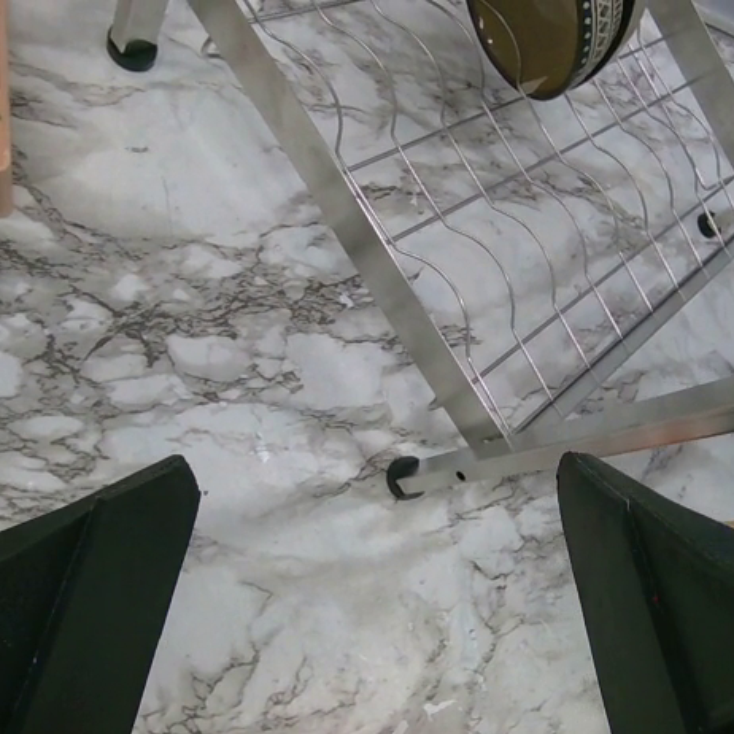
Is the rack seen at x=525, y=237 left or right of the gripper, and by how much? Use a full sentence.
The left/right displacement of the rack seen at x=525, y=237 relative to the tool tip is 9.1cm to the right.

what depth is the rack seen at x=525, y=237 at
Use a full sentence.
From where the picture was taken, the rack seen at x=525, y=237 is about 42.8cm away.

